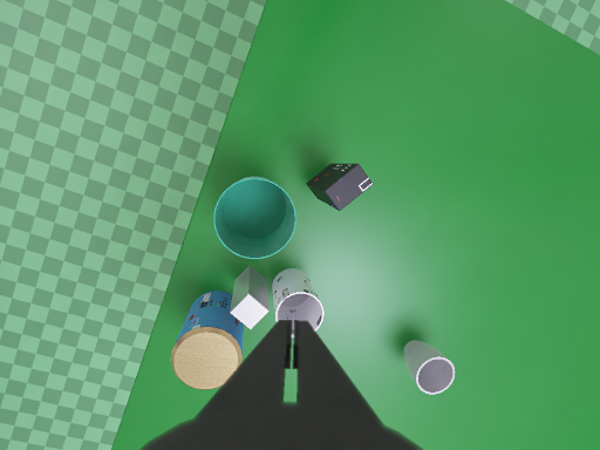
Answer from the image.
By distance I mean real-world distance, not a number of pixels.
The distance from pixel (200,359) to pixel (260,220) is 7.1 inches.
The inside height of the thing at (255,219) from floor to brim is 3.4 inches.
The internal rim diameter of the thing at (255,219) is 3.3 inches.
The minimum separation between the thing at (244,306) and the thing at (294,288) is 0.4 inches.
